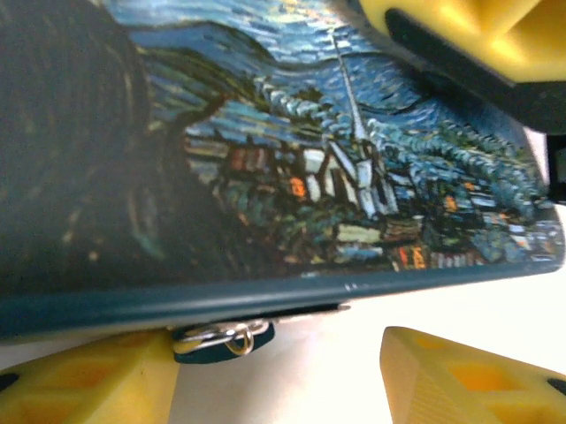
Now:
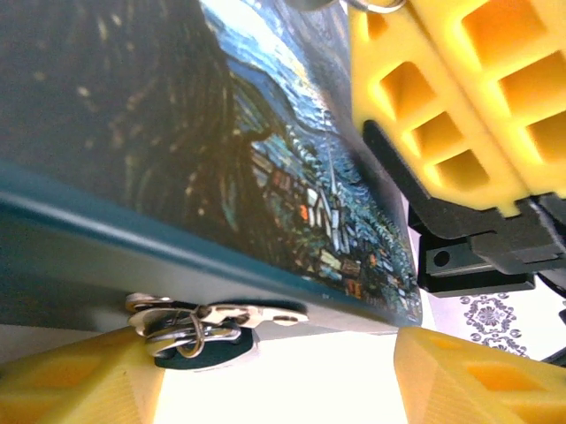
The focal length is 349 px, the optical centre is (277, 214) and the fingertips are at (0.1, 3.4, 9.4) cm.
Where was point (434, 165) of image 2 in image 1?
[506, 34]
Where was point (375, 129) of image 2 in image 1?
[401, 19]
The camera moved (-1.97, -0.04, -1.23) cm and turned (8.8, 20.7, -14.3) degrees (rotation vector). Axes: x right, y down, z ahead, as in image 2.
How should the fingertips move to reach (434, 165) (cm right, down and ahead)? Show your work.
Same point in image 1: (506, 34)
Lens distortion: small
With the camera's turn undone = (506, 34) rotated by (-8.8, -20.7, 14.3) degrees = (372, 154)
Parallax in x = 372 - 434 = -62 px
Pixels from centre = 372 - 277 = 95 px
Depth = (focal length × move right - pixels from centre × move ahead) / parallax = (349 × (-1.97) - 95 × (-1.23)) / (-62) = (-687.53 - (-116.85)) / (-62) = -570.68 / (-62) = 9.2 cm
Right of the camera = (x - centre x) × depth / focal length = (434 - 277) × 9.2 / 349 = 4.1 cm
Down from the camera = (y - centre y) × depth / focal length = (165 - 214) × 9.2 / 349 = -1.3 cm
From the fingertips = (right, down, depth) - fingertips = (4.1, -1.3, 9.2) - (0.1, 3.4, 9.4) = (4.0, -4.7, -0.2) cm
Between the fingers? no
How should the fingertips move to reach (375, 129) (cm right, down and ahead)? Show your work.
Same point in image 1: (401, 19)
Lens distortion: small
With the camera's turn undone = (401, 19) rotated by (-8.8, -20.7, 14.3) degrees = (299, 112)
Parallax in x = 299 - 375 = -76 px
Pixels from centre = 299 - 277 = 22 px
Depth = (focal length × move right - pixels from centre × move ahead) / parallax = (349 × (-1.97) - 22 × (-1.23)) / (-76) = (-687.53 - (-27.06)) / (-76) = -660.47 / (-76) = 8.7 cm
Right of the camera = (x - centre x) × depth / focal length = (375 - 277) × 8.7 / 349 = 2.4 cm
Down from the camera = (y - centre y) × depth / focal length = (129 - 214) × 8.7 / 349 = -2.1 cm
From the fingertips = (right, down, depth) - fingertips = (2.4, -2.1, 8.7) - (0.1, 3.4, 9.4) = (2.3, -5.5, -0.7) cm
Between the fingers? no
